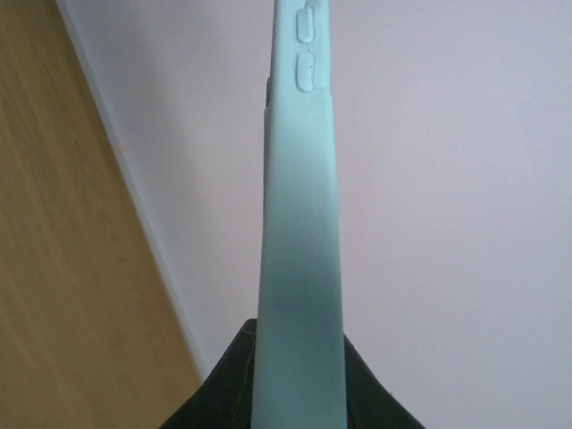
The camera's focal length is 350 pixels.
The spot at pixel (307,49) is less than 5 cm from camera, true? -> no
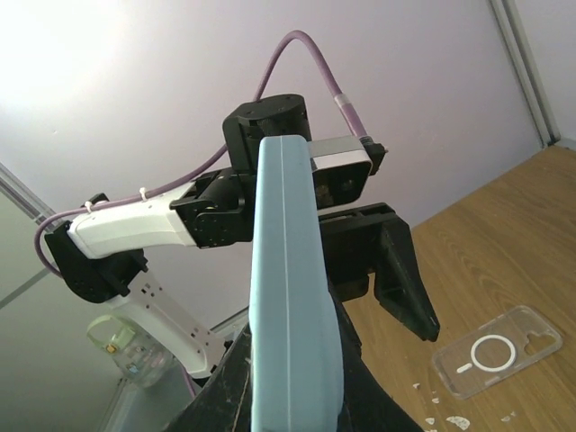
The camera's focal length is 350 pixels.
The spot at pixel (531,135) is less than 100 cm from camera, true? -> yes
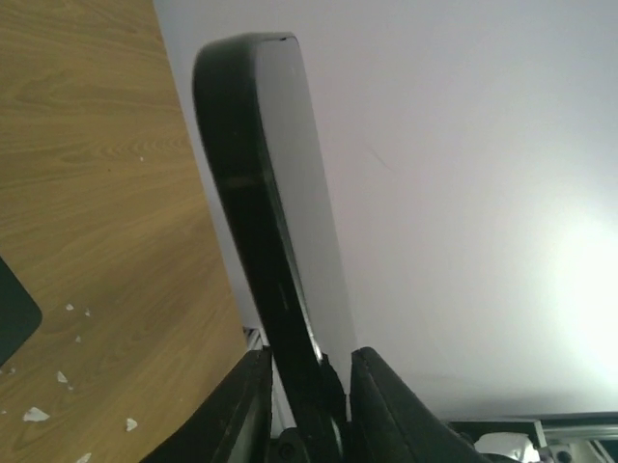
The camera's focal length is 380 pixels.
The spot at pixel (164,274) is less than 30 cm from camera, true? -> no
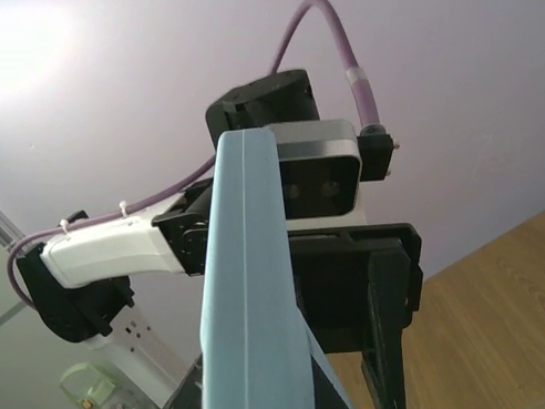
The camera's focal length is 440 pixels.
The spot at pixel (19,94) is less than 30 cm from camera, true? -> no
